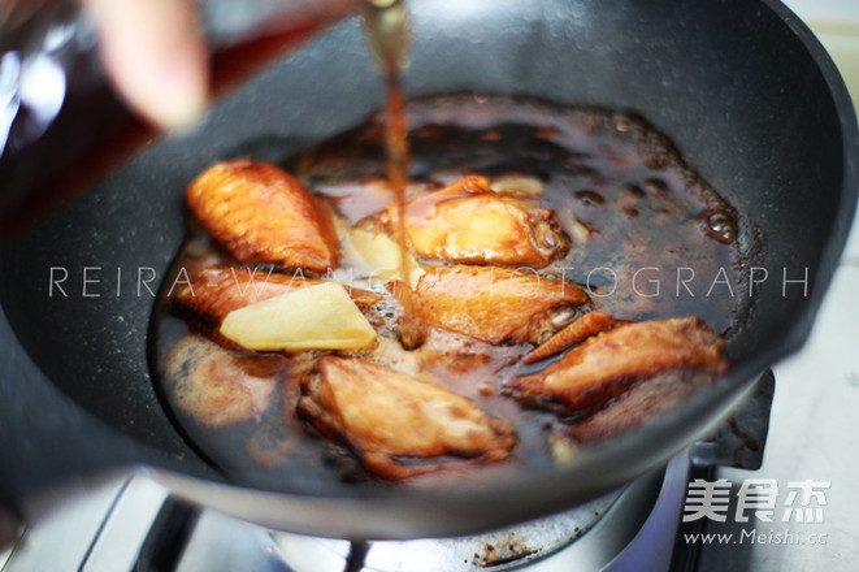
How long does the browned chicken wing located at column 621, row 362 measure from end to end?
=> 7.7 cm.
What's the end-to-end length of the sliced ginger piece located at column 300, row 321?
=> 5.5 cm.
How far does the sliced ginger piece located at column 300, row 321 lie from the point of view of this shot?
=> 41.6 cm.
